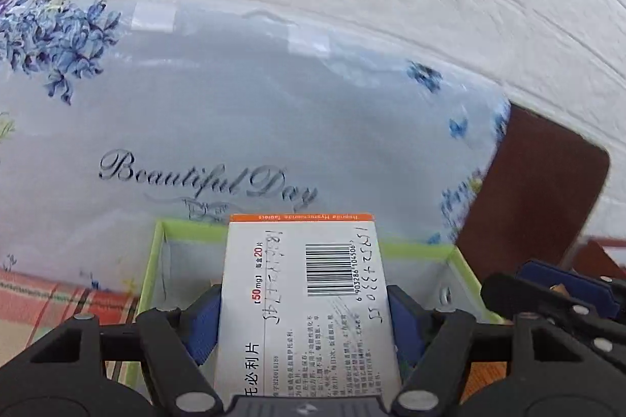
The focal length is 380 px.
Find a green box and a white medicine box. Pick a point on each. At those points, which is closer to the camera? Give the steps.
Green box: at (148, 278), depth: about 23.6 cm
White medicine box: at (306, 303), depth: about 13.1 cm
Depths: 13.1 < 23.6
Answer: white medicine box
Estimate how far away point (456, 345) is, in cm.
7.9
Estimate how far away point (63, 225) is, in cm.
27.7
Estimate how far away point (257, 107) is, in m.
0.26
